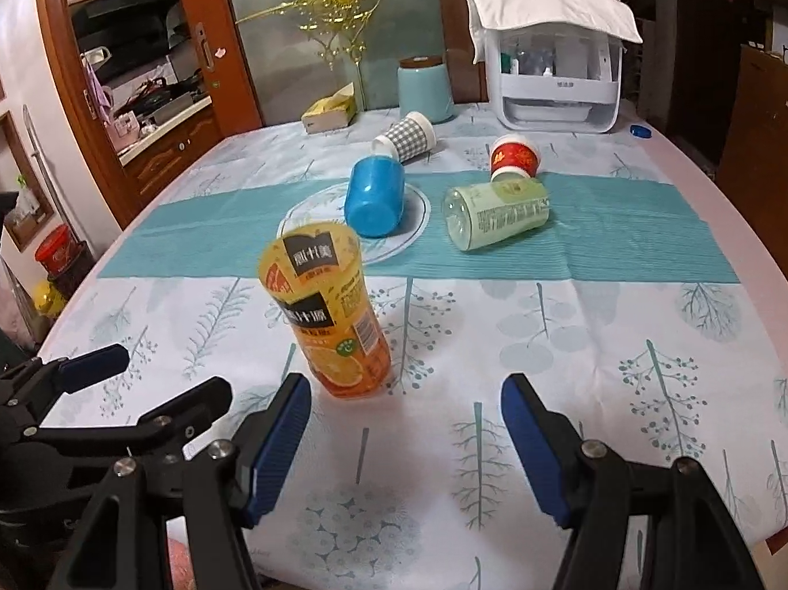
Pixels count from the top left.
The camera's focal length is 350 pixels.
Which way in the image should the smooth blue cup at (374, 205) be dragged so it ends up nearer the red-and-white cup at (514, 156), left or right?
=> right
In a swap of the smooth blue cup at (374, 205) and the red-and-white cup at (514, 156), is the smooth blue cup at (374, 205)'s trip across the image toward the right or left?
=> right
